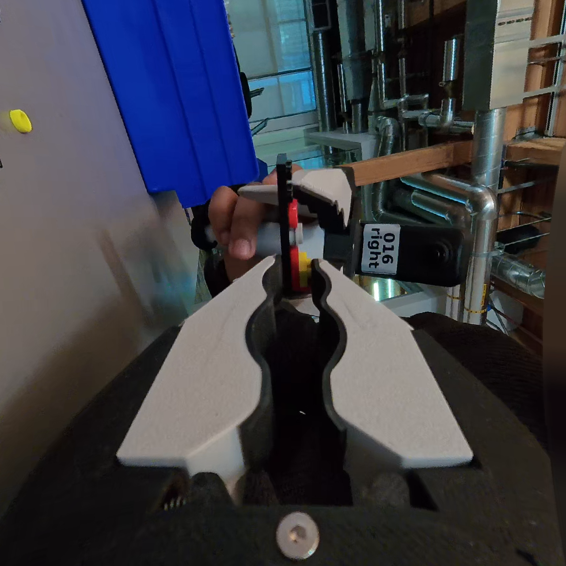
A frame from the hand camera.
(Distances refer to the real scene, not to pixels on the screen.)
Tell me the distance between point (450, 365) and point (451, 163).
3476 millimeters
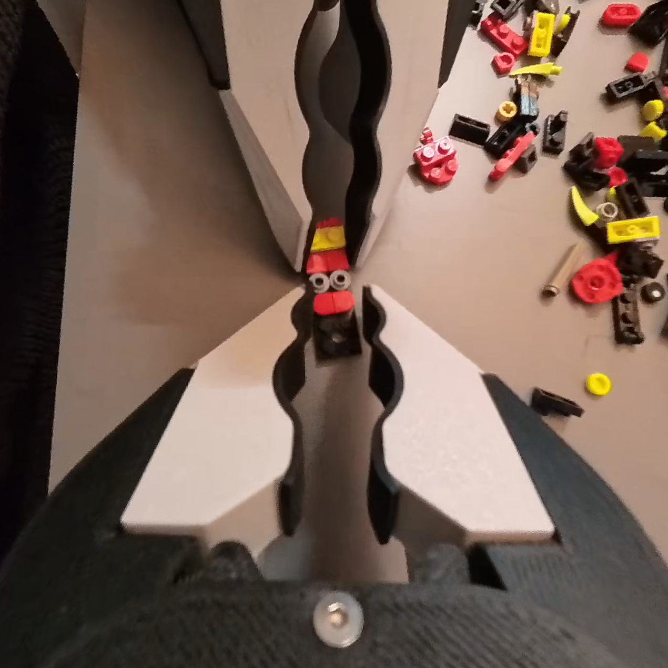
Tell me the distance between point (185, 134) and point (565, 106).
164 millimeters
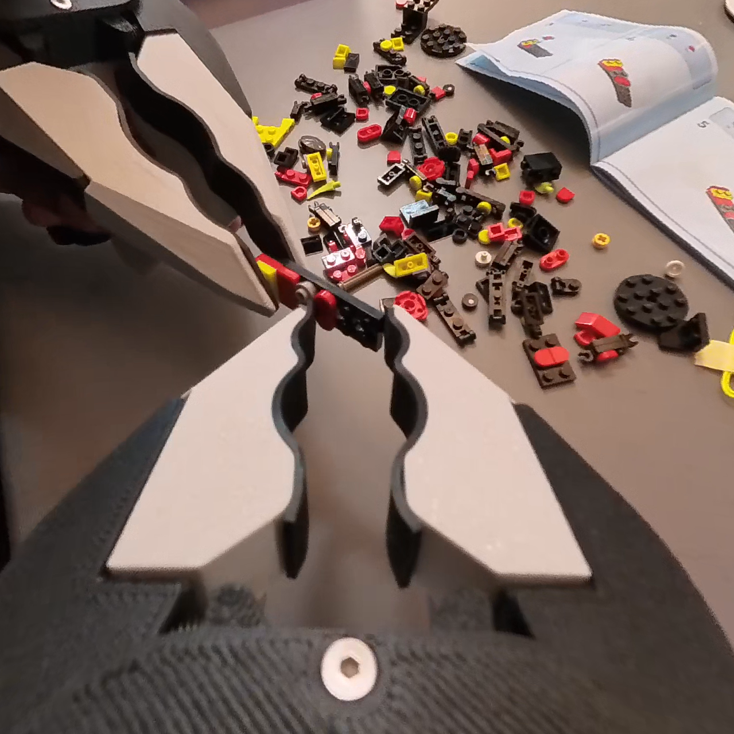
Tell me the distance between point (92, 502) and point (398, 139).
268 millimeters
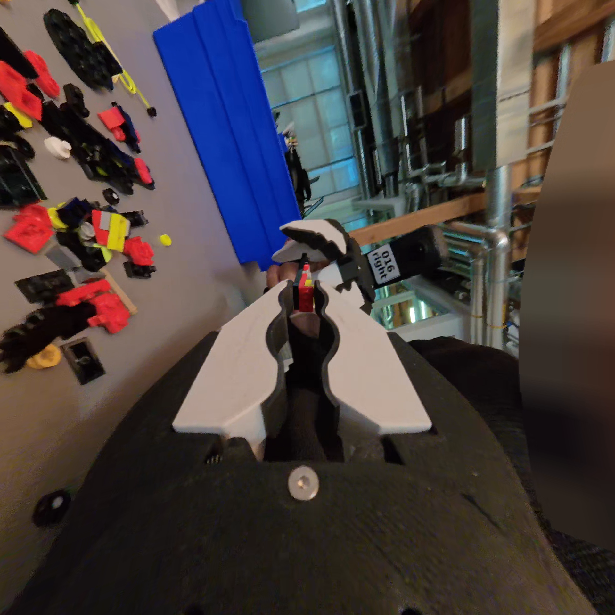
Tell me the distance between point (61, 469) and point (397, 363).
110 millimeters
